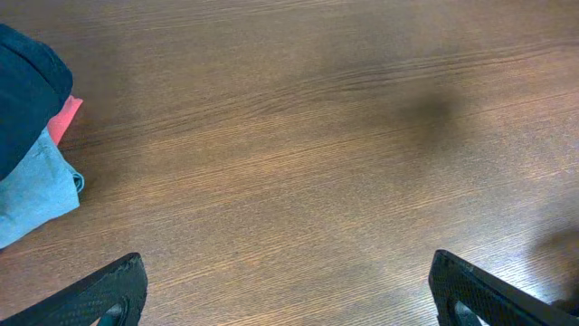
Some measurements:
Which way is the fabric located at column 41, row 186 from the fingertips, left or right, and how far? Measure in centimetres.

left: 23.1

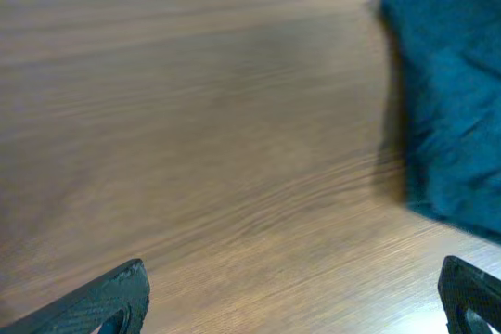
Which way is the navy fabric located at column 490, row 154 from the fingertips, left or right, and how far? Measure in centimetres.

right: 25.7

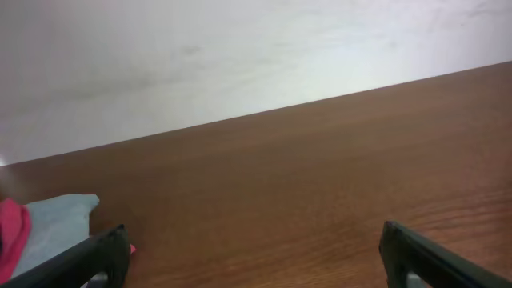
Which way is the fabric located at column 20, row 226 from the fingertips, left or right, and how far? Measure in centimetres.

left: 27.5

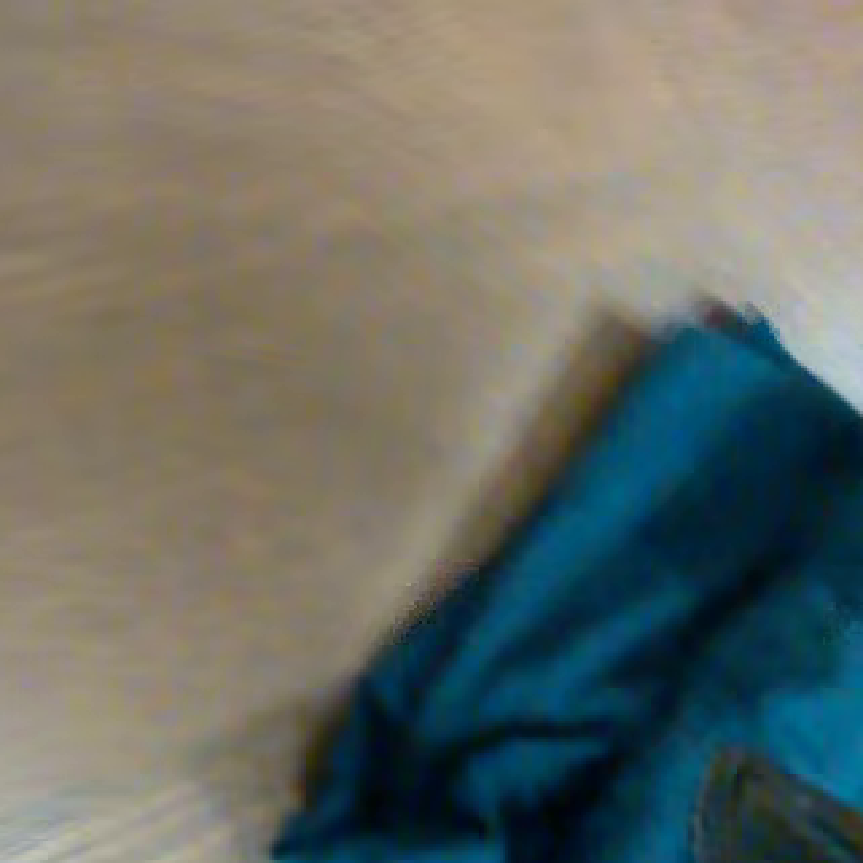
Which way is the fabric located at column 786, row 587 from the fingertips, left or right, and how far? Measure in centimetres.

right: 14.9

